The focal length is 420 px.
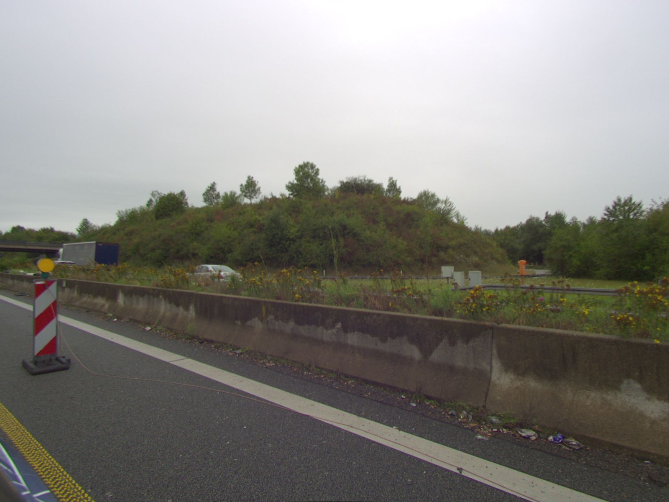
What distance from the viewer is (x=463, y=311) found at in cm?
510

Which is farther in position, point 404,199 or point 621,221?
point 404,199

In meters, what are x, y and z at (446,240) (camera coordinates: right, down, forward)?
(17.64, -1.65, 65.61)

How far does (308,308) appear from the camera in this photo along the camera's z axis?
228 inches

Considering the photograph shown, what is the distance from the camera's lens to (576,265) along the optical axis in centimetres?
4225

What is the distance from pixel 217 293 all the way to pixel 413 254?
176 feet

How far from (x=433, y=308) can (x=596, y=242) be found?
39685 mm

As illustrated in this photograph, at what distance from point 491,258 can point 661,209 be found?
1399 inches

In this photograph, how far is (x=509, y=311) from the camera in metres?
4.72

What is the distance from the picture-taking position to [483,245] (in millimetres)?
73907

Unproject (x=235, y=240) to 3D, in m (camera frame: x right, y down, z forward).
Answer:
(-14.71, -1.48, 62.18)

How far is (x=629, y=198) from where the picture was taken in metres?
36.2

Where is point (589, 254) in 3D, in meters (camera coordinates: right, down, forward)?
(25.40, 0.35, 41.30)

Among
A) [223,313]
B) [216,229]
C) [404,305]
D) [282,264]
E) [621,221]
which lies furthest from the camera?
[216,229]

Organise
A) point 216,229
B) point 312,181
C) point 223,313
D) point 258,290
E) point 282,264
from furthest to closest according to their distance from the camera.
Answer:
1. point 312,181
2. point 216,229
3. point 282,264
4. point 258,290
5. point 223,313

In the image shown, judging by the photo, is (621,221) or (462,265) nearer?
(621,221)

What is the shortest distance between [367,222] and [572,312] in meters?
59.8

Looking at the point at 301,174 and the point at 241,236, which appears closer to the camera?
the point at 241,236

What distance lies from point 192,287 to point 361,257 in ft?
157

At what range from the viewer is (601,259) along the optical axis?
1599 inches

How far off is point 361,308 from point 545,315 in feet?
7.97

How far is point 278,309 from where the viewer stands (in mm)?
6178

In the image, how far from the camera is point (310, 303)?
6367mm
